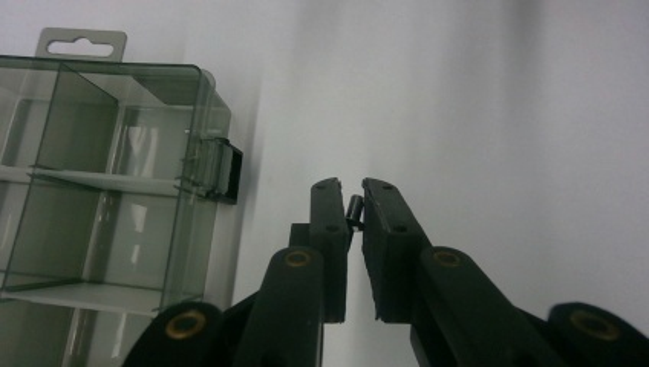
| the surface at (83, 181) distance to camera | 6 inches. |
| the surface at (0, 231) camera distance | 7 inches. |
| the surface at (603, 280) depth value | 6 inches. |
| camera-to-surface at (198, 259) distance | 6 inches. |
